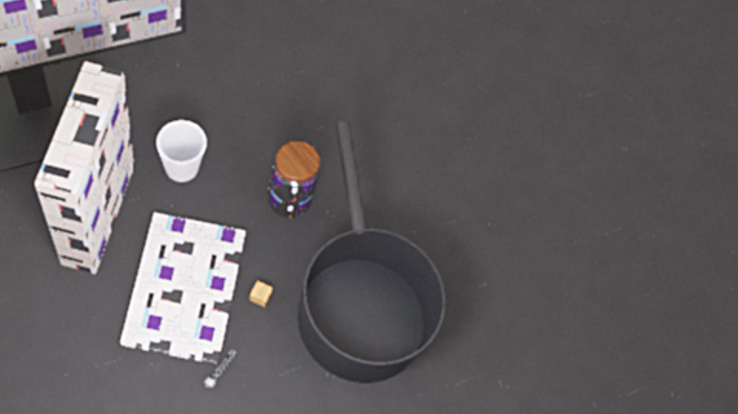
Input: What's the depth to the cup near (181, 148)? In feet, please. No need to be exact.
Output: 5 feet
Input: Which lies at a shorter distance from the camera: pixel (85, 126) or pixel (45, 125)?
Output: pixel (85, 126)
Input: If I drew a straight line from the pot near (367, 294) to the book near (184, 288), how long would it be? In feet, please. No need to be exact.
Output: 1 foot
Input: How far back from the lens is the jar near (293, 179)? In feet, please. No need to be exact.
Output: 5 feet
